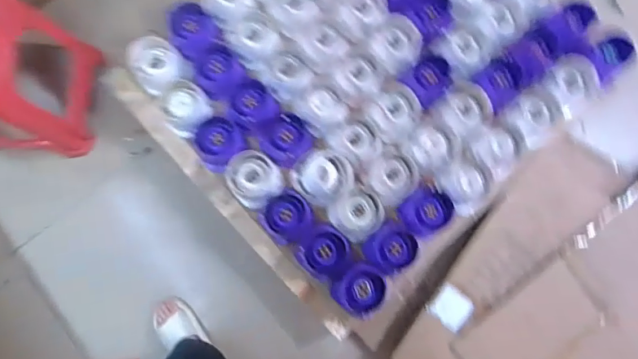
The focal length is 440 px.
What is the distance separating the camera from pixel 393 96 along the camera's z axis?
123.2cm

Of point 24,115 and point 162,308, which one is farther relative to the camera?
point 162,308

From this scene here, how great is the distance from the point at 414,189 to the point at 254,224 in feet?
1.442

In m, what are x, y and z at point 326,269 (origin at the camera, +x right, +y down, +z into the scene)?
(0.019, 0.235, 1.162)

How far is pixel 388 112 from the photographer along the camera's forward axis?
122.5 cm

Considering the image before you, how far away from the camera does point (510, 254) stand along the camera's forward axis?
1234 millimetres

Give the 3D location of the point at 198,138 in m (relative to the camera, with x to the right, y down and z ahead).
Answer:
(-0.326, -0.111, 1.198)

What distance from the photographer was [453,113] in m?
1.222

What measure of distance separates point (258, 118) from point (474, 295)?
0.776 metres

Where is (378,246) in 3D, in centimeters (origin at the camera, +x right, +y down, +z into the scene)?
(15.9, 17.8, 118.5)

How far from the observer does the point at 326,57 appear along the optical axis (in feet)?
4.036

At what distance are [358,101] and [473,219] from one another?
0.450m

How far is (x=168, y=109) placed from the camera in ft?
3.941

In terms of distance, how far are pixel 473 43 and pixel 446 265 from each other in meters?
0.634

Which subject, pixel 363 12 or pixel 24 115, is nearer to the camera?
pixel 24 115

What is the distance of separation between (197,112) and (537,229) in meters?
0.993

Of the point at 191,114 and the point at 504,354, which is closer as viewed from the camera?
the point at 191,114

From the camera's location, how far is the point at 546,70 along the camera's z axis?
1.248 m

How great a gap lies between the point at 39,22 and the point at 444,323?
1.293 meters

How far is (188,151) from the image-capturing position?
121.6 centimetres

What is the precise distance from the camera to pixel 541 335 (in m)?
1.274

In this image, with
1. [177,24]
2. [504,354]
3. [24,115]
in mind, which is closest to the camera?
[24,115]

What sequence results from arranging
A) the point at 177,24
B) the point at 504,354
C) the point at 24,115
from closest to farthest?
the point at 24,115 < the point at 177,24 < the point at 504,354
